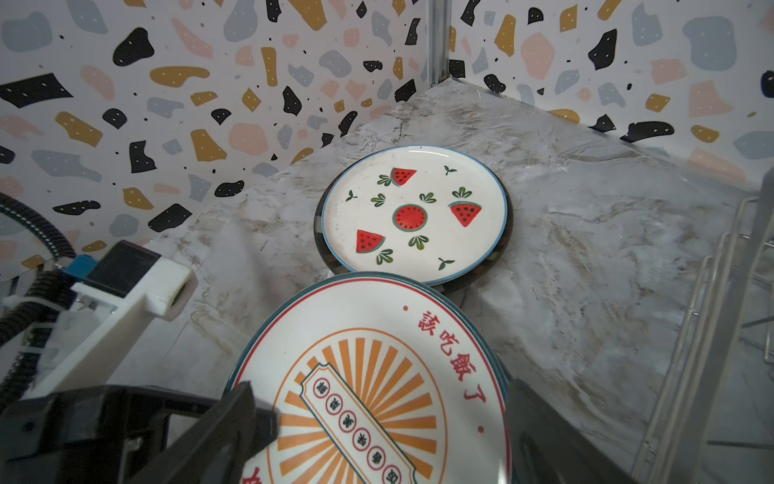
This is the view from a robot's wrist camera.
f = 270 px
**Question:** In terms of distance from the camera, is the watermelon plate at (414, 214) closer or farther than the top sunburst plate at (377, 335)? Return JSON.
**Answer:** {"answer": "farther"}

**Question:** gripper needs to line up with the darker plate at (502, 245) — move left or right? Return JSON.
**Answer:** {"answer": "right"}

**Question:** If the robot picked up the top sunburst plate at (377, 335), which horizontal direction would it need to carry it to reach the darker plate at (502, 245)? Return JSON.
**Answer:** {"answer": "right"}

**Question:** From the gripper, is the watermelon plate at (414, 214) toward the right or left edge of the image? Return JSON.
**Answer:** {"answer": "right"}

